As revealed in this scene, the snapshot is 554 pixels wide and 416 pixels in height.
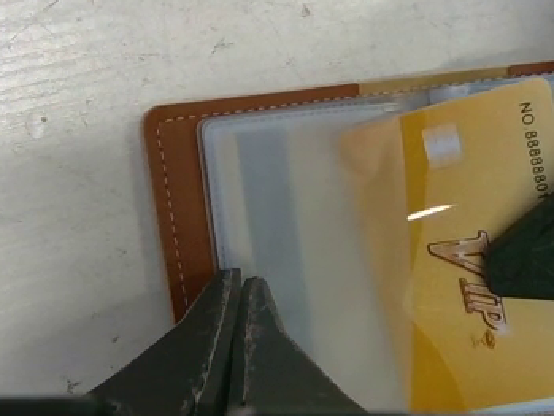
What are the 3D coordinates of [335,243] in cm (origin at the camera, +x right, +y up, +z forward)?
(1.5, -0.9, 16.5)

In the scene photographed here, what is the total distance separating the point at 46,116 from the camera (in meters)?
0.14

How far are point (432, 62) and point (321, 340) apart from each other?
82 mm

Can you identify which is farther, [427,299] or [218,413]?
[427,299]

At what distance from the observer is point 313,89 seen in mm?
162

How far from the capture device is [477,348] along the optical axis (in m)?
0.17

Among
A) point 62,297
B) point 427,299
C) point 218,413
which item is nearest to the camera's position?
point 218,413

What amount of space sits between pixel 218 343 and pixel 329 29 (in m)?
0.10

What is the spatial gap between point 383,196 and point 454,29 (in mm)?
53

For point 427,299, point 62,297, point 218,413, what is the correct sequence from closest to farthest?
1. point 218,413
2. point 62,297
3. point 427,299

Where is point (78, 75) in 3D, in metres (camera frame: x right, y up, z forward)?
(-0.045, 0.030, 0.141)

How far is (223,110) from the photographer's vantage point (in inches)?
6.06

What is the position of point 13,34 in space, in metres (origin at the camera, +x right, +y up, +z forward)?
(-0.058, 0.038, 0.135)

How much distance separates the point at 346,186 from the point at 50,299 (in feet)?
0.26

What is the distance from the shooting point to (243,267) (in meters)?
0.16

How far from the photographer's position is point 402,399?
6.86 inches

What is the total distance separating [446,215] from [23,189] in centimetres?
10.3

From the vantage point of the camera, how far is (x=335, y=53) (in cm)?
16.4

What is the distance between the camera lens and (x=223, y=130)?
15.3 cm

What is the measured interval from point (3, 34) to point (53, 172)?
0.104 feet

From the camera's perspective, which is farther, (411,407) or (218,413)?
(411,407)

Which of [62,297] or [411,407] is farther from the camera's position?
[411,407]

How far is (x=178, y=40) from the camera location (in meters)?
0.15
